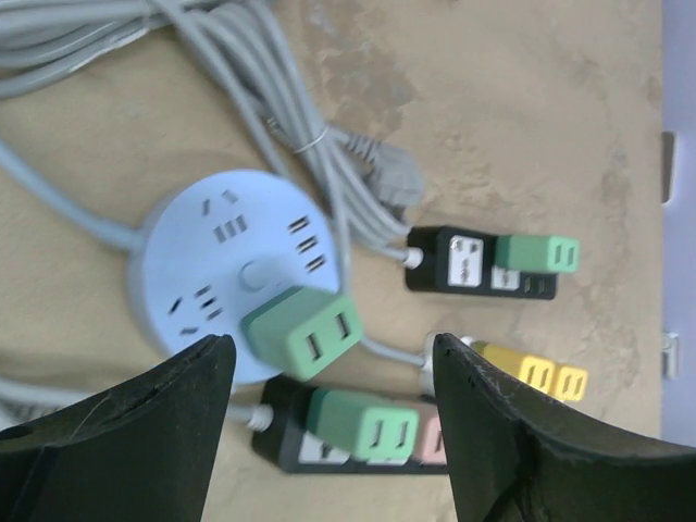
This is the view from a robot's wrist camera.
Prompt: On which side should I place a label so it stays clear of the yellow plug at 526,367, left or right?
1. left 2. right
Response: 1. left

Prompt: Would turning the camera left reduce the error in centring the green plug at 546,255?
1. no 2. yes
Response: 1. no

